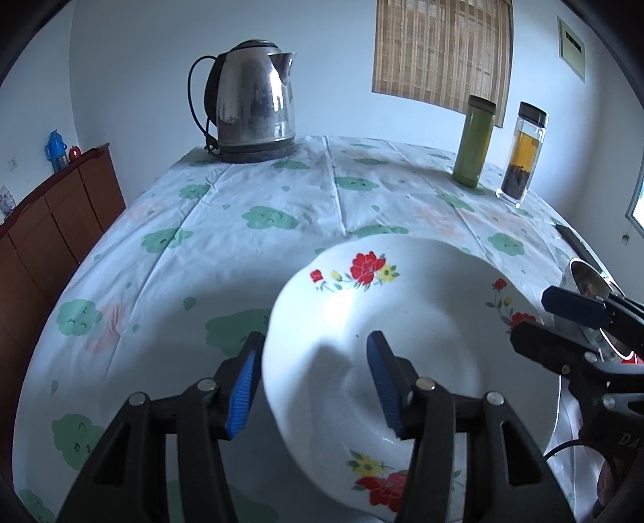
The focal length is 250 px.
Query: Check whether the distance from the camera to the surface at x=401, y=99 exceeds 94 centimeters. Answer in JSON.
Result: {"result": true}
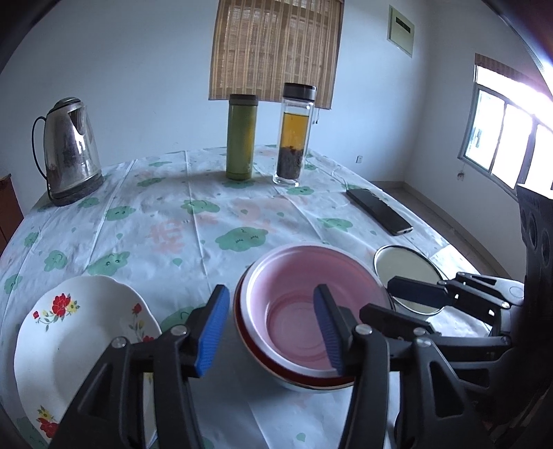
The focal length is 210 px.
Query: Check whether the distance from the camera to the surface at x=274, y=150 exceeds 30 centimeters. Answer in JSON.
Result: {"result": true}
